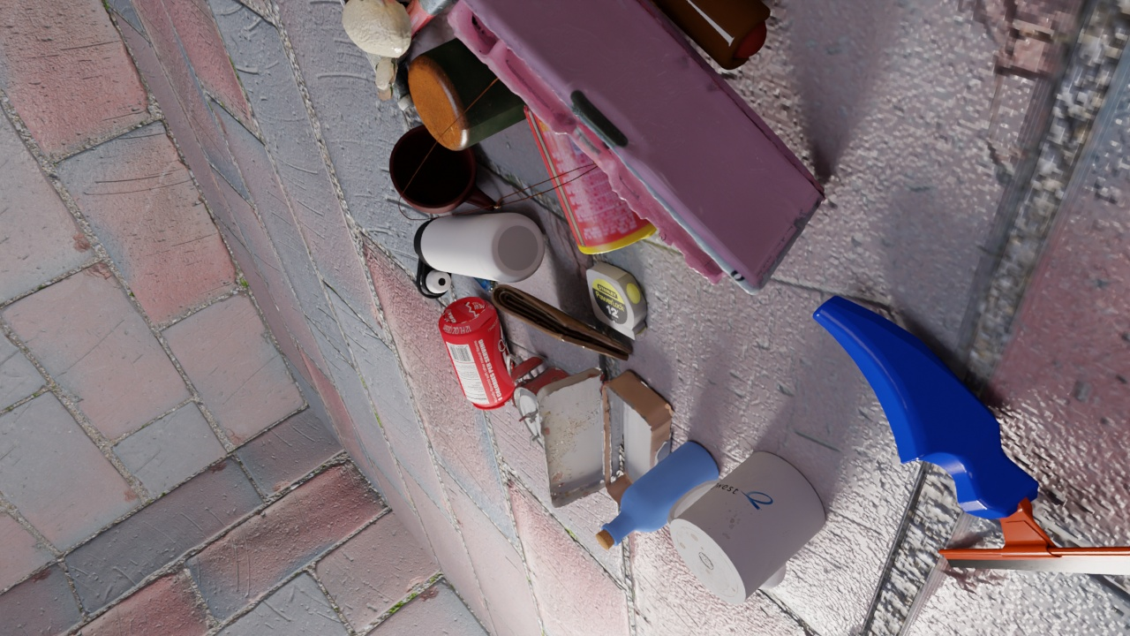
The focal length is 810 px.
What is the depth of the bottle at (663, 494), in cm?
75.7
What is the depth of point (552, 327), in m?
0.779
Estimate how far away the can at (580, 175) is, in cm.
60.1
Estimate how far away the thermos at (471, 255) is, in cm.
88.3
